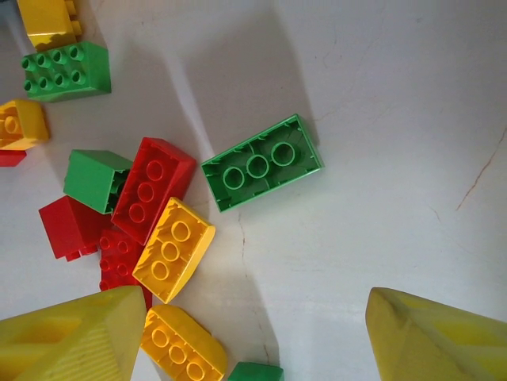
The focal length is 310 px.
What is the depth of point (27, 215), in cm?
27.4
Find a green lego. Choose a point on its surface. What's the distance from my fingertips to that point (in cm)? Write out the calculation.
Where the fingertips would meet: pixel (256, 302), depth ~ 9.4 cm
Green lego: pixel (280, 155), depth ~ 17.2 cm
Ahead = object depth - fingertip depth = 17.2 - 9.4 = 7.8 cm
Right of the fingertips ~ 1.5 cm
Down from the fingertips ~ -5.3 cm
Straight-line distance = sqrt(ahead**2 + right**2 + down**2) = sqrt(7.8**2 + 1.5**2 + (-5.3)**2) = 9.5 cm
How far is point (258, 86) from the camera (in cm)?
19.0
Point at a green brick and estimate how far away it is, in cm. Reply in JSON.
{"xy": [71, 71], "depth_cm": 21.5}
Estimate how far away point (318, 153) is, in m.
0.176
